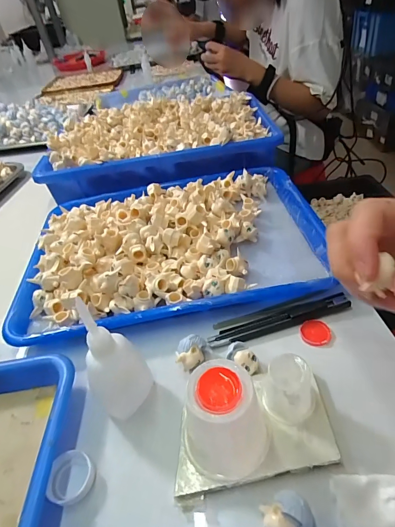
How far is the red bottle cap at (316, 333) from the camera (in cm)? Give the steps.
Endpoints: (299, 333), (332, 333)
Actual size ≈ 2.8 cm
Apparent size = 332 - 299 = 33 px
Focal length ≈ 330 px
Depth = focal length * actual size / apparent size = 330 * 2.8 / 33 = 28.0 cm
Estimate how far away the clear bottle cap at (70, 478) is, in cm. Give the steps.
Endpoints: (70, 450), (70, 505)
Actual size ≈ 3.8 cm
Apparent size = 505 - 450 = 55 px
Depth = focal length * actual size / apparent size = 330 * 3.8 / 55 = 22.8 cm
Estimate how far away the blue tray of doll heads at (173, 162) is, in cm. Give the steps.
Endpoints: (32, 177), (282, 132)
Actual size ≈ 42.9 cm
Apparent size = sqrt((282 - 32)^2 + (177 - 132)^2) = 254 px
Depth = focal length * actual size / apparent size = 330 * 42.9 / 254 = 55.7 cm
